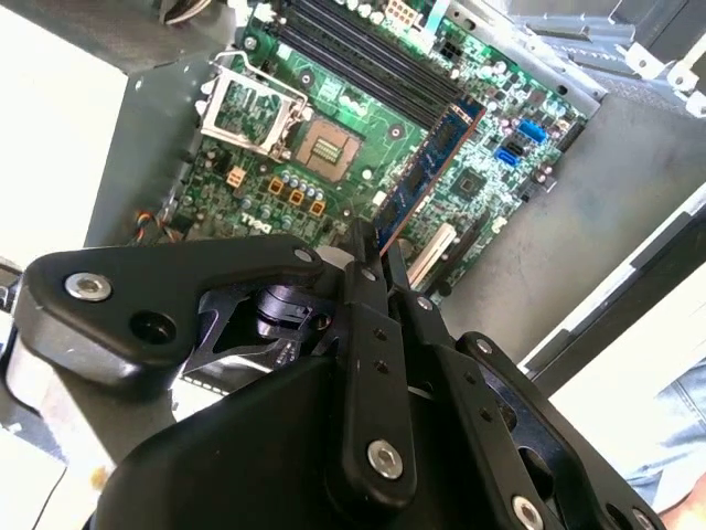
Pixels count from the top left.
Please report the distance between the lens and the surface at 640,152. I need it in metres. Approx. 0.264 metres
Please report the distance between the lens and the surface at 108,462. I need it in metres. Approx. 0.059 metres
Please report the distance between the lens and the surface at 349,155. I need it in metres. Approx. 0.334 metres
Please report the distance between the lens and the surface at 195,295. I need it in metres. Approx. 0.080 metres
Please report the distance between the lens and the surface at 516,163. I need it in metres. Approx. 0.336 metres
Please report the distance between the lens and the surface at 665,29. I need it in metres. Approx. 0.169 metres
